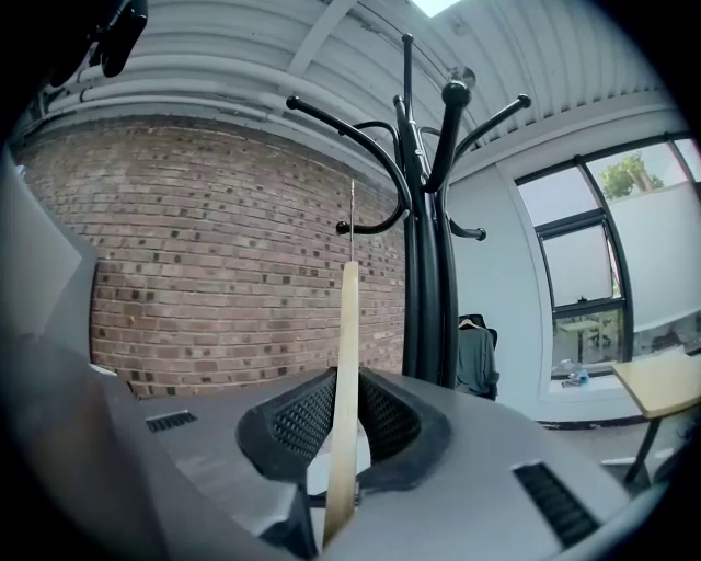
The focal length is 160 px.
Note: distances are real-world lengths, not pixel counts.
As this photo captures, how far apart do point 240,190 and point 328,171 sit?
699mm

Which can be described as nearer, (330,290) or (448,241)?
(448,241)

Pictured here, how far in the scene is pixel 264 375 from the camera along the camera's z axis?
0.69m

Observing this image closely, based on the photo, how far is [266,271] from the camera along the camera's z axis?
2.597 ft

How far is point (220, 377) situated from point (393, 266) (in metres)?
1.39

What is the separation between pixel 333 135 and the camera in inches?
40.45

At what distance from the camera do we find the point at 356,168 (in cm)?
138.6

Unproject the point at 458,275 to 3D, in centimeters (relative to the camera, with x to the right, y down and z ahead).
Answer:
(115.8, -5.4, 161.4)

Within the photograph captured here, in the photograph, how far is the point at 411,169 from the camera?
0.609ft

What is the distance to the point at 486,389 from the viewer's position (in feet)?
3.40

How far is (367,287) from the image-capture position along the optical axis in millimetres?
1175

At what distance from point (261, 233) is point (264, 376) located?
0.73 metres

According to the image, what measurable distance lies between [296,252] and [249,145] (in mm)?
835

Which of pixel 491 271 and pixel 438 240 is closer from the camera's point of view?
pixel 438 240

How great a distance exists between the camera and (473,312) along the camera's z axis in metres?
1.43

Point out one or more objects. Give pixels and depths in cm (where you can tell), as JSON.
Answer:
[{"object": "hanger", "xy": [345, 363]}, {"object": "rack", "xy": [422, 219], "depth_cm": 16.7}]

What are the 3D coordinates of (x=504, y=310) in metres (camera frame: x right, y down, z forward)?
(1.410, 0.278, 1.194)

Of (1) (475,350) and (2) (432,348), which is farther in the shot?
(1) (475,350)
